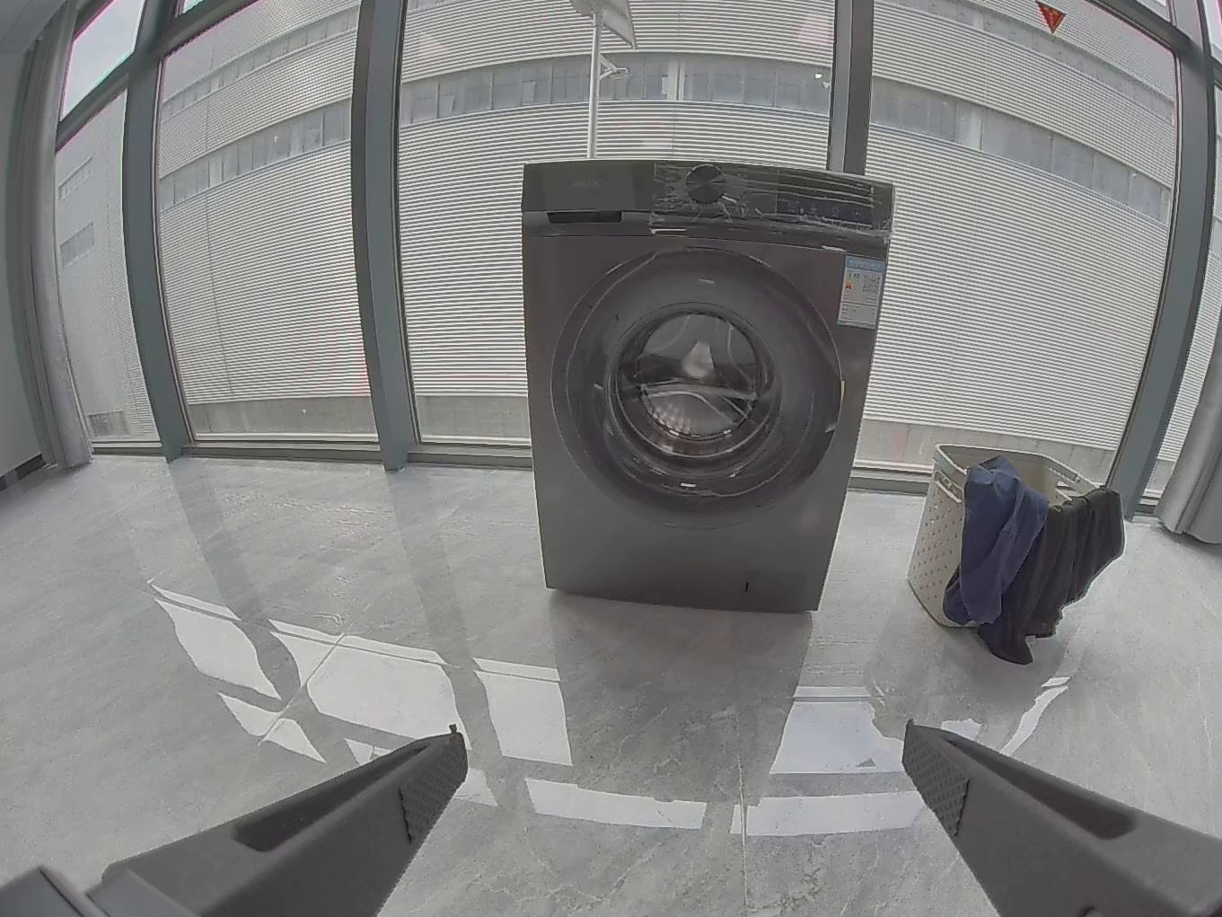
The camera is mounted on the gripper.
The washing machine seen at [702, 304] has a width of 57.7 centimeters.
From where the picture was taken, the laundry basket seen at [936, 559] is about 96.1 centimeters away.
